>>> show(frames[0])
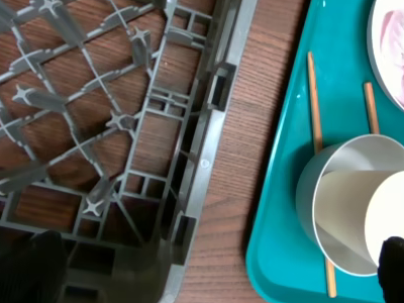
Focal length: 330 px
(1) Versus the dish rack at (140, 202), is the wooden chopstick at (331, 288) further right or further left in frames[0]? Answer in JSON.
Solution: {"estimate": "right"}
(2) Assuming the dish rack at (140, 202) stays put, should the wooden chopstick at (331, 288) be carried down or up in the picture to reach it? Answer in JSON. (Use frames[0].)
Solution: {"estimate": "up"}
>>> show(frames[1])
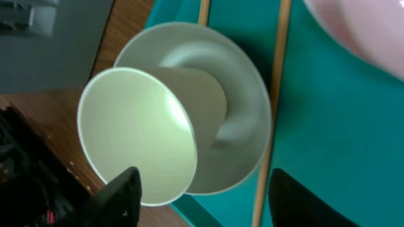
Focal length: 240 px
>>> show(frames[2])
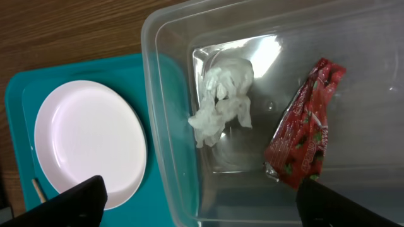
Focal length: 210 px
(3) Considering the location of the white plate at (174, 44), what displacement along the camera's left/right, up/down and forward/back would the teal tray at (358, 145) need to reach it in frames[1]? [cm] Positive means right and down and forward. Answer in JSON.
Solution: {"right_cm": -12.6, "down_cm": -7.1, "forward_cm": 1.6}
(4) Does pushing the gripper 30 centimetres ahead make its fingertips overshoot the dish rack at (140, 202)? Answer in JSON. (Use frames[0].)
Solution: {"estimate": true}
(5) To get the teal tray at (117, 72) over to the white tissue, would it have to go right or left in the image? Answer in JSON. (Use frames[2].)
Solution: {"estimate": "right"}
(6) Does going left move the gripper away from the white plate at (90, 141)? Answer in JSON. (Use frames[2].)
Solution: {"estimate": false}
